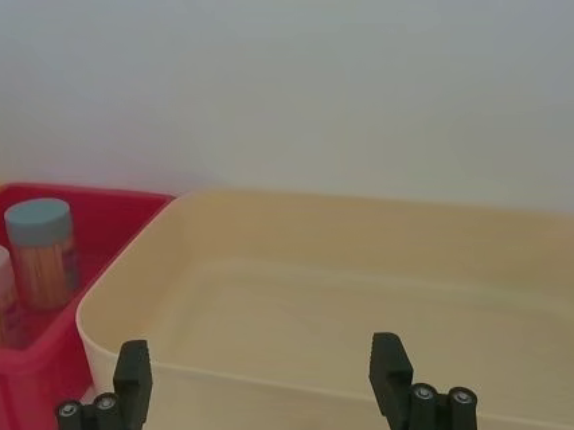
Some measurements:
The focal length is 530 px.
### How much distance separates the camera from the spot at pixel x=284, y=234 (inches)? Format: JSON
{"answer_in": 18.2}

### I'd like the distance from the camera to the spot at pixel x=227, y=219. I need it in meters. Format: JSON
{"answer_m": 0.467}

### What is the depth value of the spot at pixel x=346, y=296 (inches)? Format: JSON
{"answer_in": 16.9}

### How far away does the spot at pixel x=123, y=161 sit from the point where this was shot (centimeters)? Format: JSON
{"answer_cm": 50.3}

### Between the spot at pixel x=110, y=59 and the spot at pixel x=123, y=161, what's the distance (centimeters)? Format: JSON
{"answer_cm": 9.6}

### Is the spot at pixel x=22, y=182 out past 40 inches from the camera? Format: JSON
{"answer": false}

